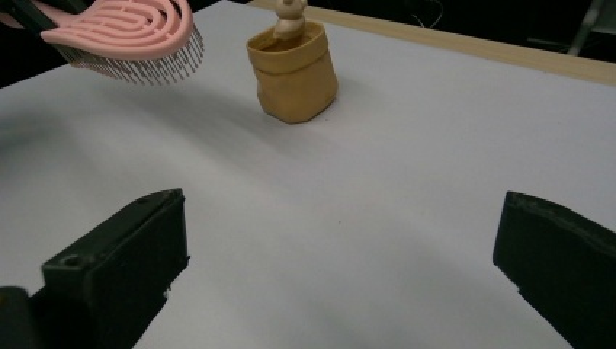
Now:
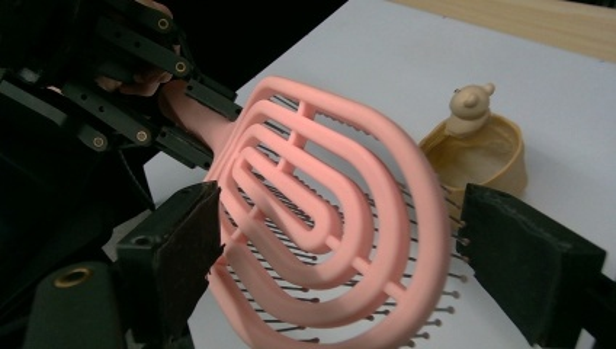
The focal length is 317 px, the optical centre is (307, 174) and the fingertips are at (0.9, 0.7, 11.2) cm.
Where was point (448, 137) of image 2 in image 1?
[277, 41]
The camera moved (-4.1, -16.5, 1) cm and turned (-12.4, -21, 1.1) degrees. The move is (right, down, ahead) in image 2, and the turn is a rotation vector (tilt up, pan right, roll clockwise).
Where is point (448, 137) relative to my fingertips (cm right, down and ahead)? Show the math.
Same point in image 1: (277, 41)
Lens distortion: small
Corrected for the turn = (277, 41) rotated by (12.4, 21, -1.1) degrees = (396, -57)
Shift in y = -57 - 137 = -194 px
Pixels from centre = -57 - 174 = -231 px
Depth = (focal length * move down - pixels from centre * move ahead) / shift = (317 * (-16.5) - (-231) * 1) / (-194) = (-5230.5 - (-231)) / (-194) = -4999.5 / (-194) = 25.8 cm
Right of the camera = (x - centre x) * depth / focal length = (448 - 307) * 25.8 / 317 = 11.5 cm
Down from the camera = (y - centre y) * depth / focal length = (137 - 174) * 25.8 / 317 = -3.0 cm
Offset = (right, down, depth) - fingertips = (11.5, -3.0, 25.8) - (0.9, 0.7, 11.2) = (10.6, -3.7, 14.6) cm
Is that point where the fingertips would close? no
